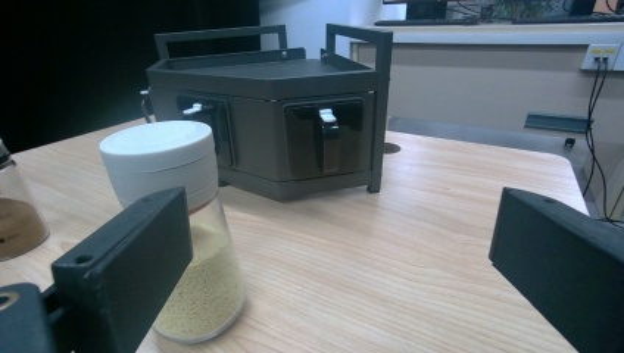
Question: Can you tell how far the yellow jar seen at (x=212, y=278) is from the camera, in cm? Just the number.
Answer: 19.5

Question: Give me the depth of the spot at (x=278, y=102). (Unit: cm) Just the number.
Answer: 30.8

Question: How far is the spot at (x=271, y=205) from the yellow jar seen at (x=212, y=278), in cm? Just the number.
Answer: 17.0

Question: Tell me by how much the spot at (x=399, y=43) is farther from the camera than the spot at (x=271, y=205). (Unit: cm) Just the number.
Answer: 119.4

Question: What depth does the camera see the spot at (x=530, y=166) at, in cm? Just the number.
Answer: 44.9

